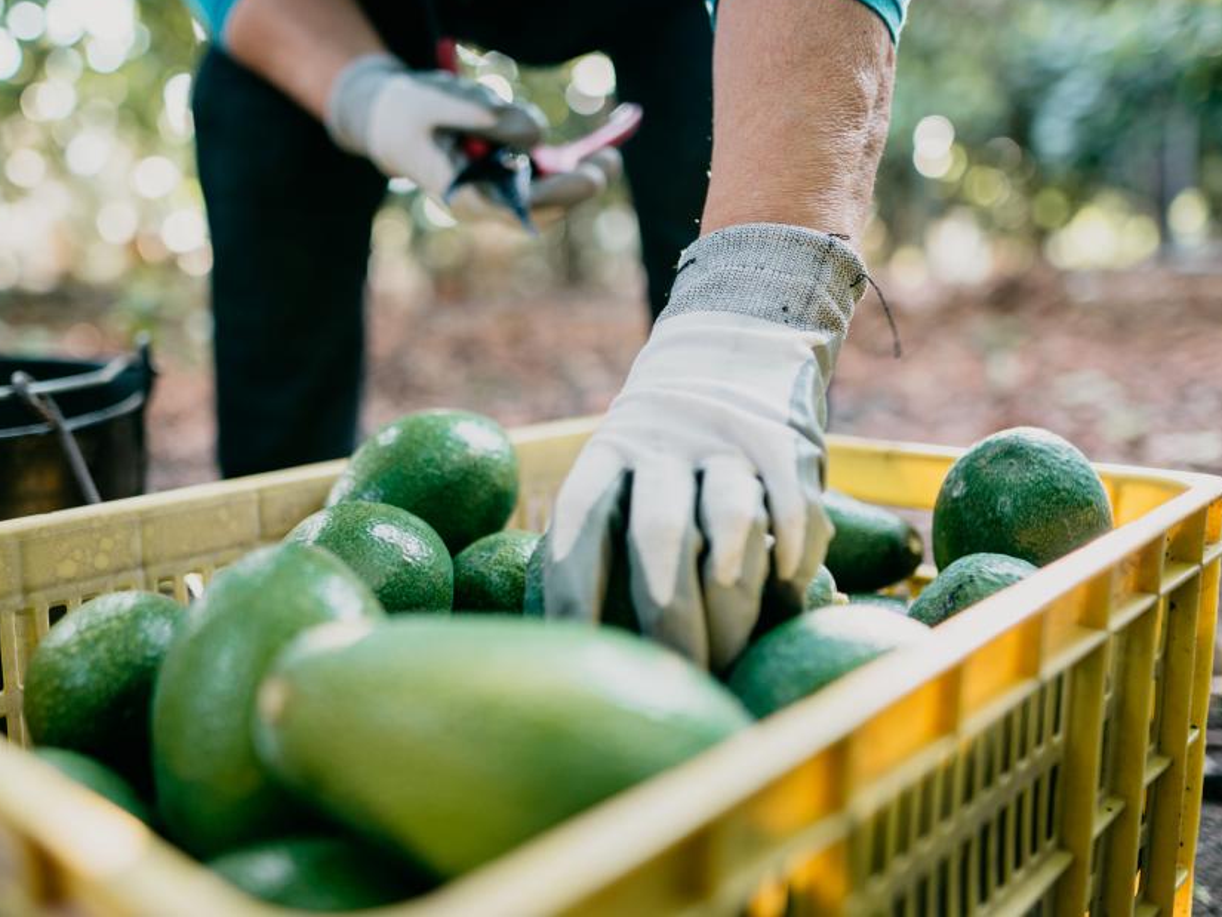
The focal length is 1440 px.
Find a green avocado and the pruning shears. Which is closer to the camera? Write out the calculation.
Green avocado: pixel (479, 725), depth ≈ 38.7 cm
Pruning shears: pixel (532, 162), depth ≈ 92.6 cm
Depths: 38.7 < 92.6
Closer to the camera: green avocado
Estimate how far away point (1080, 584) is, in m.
0.494
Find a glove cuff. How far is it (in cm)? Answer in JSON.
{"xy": [772, 277], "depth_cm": 60.8}
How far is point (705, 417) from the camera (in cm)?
57.1
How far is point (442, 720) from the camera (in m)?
0.390
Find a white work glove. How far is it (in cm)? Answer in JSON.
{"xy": [714, 448], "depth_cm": 56.3}
